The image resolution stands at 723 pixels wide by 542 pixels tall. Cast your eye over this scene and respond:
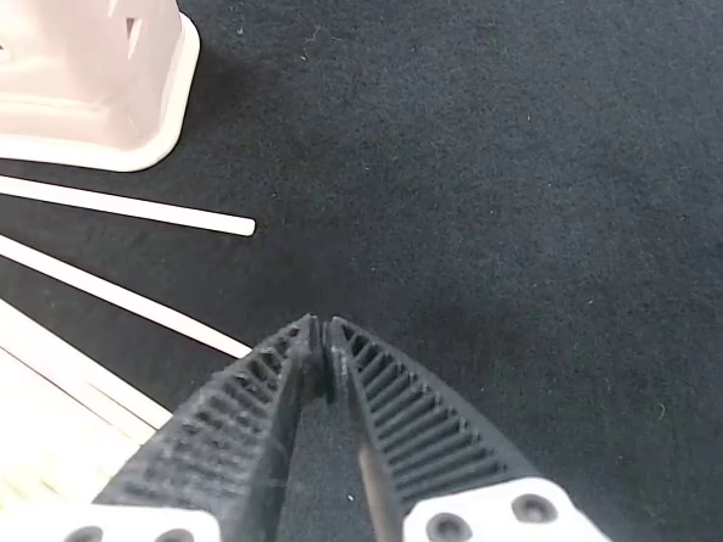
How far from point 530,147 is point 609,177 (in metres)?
0.031

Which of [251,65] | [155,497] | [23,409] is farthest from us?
[251,65]

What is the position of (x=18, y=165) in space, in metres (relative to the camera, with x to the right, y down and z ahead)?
(-0.123, -0.038, 0.200)

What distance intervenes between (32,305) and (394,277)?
12.1 cm

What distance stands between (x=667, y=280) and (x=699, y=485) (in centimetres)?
6.7

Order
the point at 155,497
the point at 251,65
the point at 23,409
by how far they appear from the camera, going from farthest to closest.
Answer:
the point at 251,65 > the point at 23,409 > the point at 155,497

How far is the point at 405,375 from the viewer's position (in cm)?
11.2

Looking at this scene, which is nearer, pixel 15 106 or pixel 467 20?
pixel 15 106

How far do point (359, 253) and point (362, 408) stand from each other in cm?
9.5

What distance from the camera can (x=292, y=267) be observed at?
19.3 cm

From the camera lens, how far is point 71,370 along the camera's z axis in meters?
0.179

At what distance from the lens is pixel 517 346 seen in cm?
18.6

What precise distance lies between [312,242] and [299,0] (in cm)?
11.0

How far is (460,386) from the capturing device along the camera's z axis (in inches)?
7.12

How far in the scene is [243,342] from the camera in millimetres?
183

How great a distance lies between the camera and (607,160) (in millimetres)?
211

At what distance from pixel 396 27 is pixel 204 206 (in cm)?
11.0

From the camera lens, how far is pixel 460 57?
0.225 m

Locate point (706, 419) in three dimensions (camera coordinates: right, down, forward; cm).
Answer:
(11.1, 4.8, 17.9)

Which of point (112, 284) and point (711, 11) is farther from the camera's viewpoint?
point (711, 11)

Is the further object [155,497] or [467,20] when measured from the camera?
[467,20]

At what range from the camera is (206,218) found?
7.77 inches

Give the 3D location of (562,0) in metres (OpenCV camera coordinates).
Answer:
(0.086, -0.116, 0.237)
